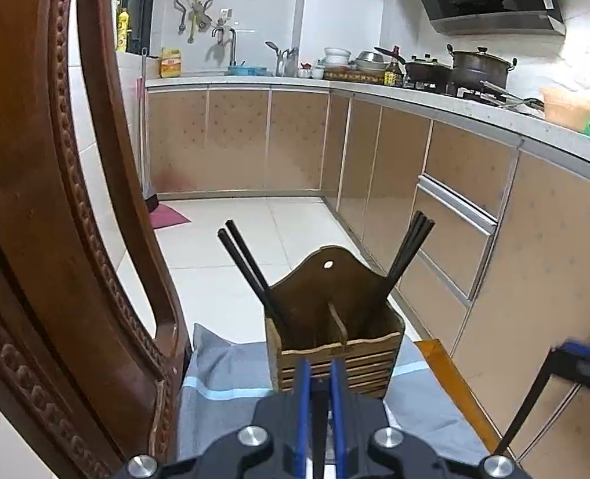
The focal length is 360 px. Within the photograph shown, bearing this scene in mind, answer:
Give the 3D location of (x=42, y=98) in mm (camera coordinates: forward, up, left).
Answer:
(189, 103, 176)

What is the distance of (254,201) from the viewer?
227.3cm

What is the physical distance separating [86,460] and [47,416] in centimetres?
4.2

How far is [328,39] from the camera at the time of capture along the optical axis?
82.11 inches

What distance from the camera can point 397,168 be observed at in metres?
1.30

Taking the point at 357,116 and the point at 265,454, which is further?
the point at 357,116

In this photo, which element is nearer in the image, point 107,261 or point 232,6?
point 107,261

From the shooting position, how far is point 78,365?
19.1cm

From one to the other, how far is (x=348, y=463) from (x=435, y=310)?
110.8cm

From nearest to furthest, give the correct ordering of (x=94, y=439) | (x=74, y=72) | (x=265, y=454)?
(x=265, y=454) < (x=94, y=439) < (x=74, y=72)

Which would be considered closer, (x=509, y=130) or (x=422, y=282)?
(x=509, y=130)

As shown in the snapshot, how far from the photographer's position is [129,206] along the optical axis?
34.5 centimetres

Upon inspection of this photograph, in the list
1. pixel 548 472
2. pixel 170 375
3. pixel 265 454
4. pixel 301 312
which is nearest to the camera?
pixel 265 454

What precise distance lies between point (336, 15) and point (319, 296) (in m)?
2.26

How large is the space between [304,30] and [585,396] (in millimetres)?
2342

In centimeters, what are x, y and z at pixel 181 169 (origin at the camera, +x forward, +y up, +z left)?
(216.5, 45.2, 71.6)

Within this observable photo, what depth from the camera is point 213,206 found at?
217.7cm

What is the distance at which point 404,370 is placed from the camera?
0.46 metres

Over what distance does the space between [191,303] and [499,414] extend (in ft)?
3.60

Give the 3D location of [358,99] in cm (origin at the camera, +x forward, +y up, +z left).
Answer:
(166.1, 70.0, -30.2)

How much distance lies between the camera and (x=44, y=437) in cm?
13.7

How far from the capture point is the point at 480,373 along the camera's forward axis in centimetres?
83.4

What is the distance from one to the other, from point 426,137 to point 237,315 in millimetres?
897
